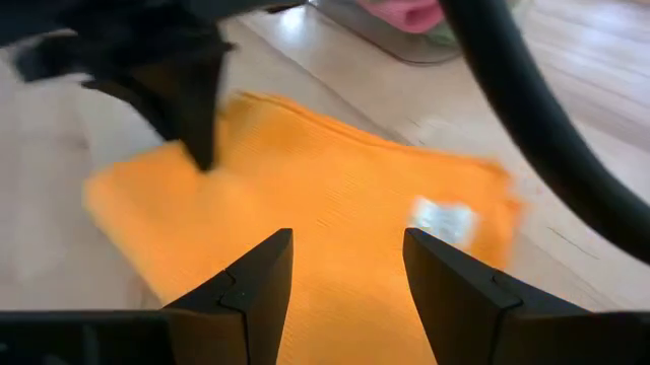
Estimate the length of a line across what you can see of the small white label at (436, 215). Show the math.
True span ≈ 3.4 cm
Endpoints: (413, 205), (473, 232)
Apparent span = √((473 − 413)² + (232 − 205)²) = 66 px
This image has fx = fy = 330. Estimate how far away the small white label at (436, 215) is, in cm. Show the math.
Depth = focal length × true span ÷ apparent span = 330 × 3.4 ÷ 66 = 17.0 cm
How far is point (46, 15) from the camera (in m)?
0.128
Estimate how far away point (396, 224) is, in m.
0.178
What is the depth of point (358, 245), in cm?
17.2
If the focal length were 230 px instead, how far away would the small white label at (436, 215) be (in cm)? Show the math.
Depth = focal length × true span ÷ apparent span = 230 × 3.4 ÷ 66 = 11.8 cm
